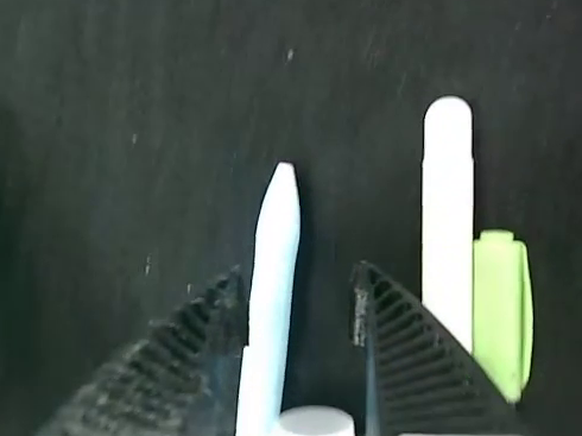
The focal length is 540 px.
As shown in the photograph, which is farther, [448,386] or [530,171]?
[530,171]

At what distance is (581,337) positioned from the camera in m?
0.140

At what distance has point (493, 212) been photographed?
14.0cm

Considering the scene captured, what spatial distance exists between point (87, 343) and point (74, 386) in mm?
12

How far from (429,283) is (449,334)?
3.4cm

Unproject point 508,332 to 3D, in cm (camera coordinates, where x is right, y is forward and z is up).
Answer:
(5.4, 13.3, -2.8)

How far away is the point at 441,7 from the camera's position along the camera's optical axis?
0.460 feet

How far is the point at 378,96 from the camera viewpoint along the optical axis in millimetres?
142

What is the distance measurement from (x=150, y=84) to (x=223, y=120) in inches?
0.88

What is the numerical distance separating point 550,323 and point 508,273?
0.067ft

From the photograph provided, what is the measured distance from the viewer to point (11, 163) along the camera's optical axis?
0.492 feet

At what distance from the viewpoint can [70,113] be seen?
14.8 cm

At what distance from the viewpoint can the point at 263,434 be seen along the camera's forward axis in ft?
0.453

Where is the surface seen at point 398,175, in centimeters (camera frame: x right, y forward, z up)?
(2.8, 14.2, 1.1)

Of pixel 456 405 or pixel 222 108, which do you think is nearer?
pixel 456 405

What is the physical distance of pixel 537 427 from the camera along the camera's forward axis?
141 millimetres

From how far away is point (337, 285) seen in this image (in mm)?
144

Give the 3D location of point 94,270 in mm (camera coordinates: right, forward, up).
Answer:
(-54, 149, -14)

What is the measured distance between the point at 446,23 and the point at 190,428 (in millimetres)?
114

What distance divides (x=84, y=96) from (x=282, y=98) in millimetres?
54

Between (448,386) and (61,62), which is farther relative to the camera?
(61,62)
